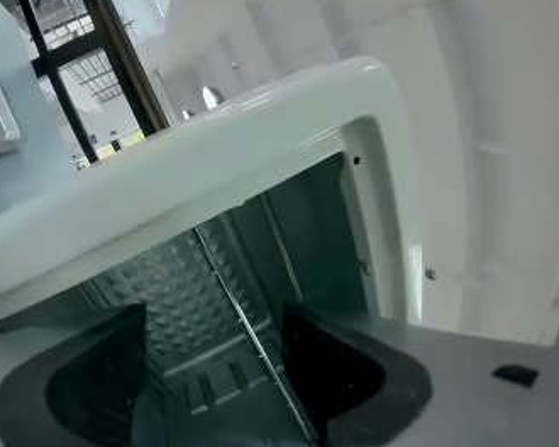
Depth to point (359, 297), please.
14.9 cm
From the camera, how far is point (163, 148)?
5.9 cm
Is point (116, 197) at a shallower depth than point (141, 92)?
yes
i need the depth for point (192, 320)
36.7 cm
